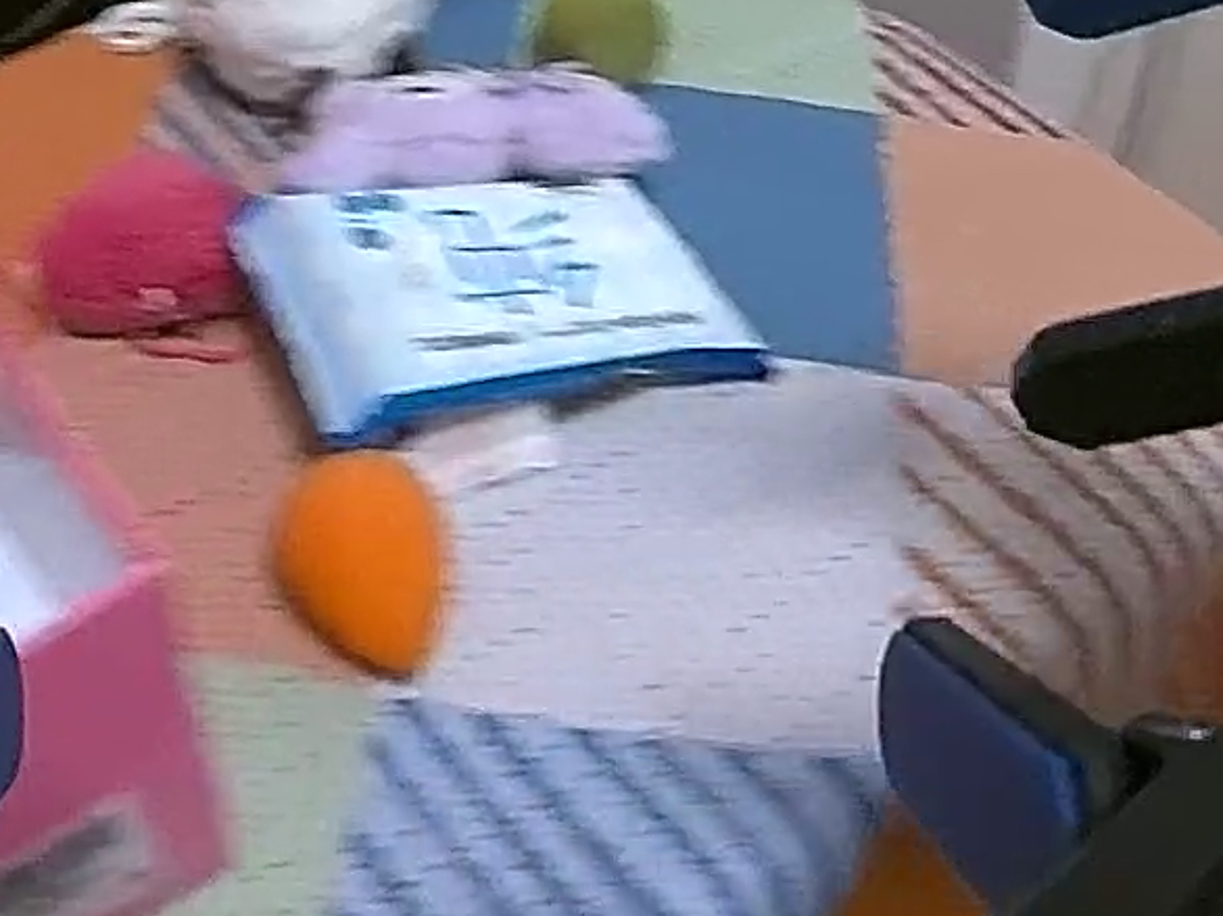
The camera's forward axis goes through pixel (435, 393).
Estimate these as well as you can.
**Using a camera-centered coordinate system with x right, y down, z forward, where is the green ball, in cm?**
(5.5, -8.4, 49.7)

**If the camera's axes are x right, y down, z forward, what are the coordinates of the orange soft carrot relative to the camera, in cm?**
(-1.4, 6.0, 34.8)

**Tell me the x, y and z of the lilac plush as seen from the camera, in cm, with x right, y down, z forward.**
(1.6, -4.2, 43.6)

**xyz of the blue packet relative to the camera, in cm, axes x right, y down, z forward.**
(1.7, 0.6, 39.3)

